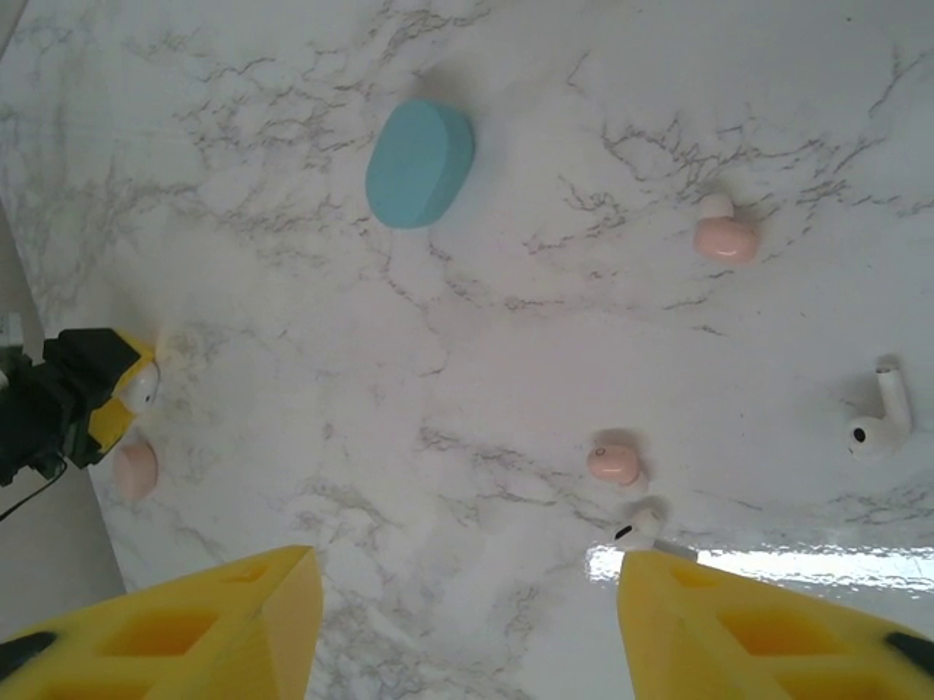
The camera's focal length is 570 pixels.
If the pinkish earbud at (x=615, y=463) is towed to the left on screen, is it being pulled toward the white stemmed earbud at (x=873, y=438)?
no
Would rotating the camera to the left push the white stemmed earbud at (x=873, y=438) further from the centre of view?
yes
